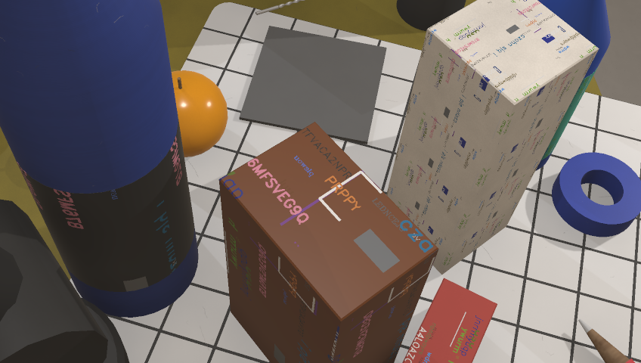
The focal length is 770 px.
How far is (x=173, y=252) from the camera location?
18.80 inches

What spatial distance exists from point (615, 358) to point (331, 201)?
250 millimetres

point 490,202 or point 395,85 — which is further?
point 395,85

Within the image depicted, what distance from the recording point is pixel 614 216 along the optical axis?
56.2cm

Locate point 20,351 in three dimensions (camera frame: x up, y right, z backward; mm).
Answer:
(-75, -133, -341)

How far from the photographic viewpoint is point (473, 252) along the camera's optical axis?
0.560 meters

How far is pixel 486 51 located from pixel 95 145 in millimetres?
206

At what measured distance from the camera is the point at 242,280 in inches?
17.87

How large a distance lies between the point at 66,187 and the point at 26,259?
4.0 centimetres

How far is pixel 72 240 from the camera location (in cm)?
43.5

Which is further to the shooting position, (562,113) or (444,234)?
(444,234)

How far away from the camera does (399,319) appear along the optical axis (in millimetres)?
423

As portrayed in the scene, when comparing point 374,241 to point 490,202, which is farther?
point 490,202

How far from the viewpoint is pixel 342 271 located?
0.361 metres

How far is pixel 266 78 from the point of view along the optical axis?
0.636m

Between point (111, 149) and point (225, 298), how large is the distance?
0.193m

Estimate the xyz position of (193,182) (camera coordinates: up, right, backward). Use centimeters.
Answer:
(-0.1, -9.6, -57.9)
